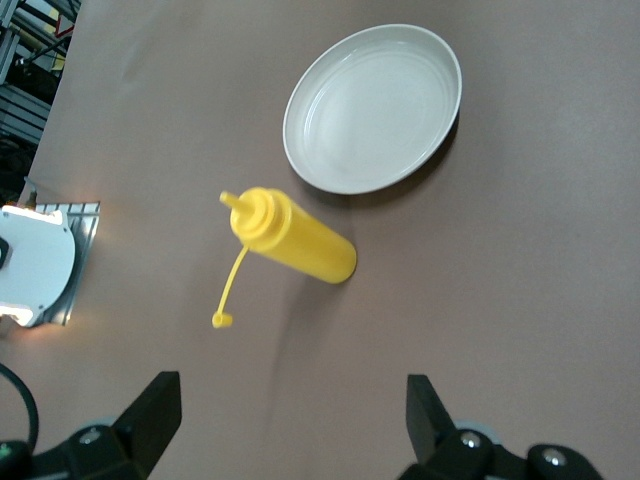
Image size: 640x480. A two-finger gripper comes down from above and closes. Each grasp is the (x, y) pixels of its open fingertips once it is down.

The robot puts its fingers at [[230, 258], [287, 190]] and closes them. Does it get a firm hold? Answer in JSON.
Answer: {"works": true}

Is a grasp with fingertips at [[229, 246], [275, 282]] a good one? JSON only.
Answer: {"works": true}

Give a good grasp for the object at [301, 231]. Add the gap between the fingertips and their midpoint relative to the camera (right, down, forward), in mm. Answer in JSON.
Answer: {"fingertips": [[235, 254], [261, 278]], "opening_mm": 34, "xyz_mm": [-57, 18, 295]}

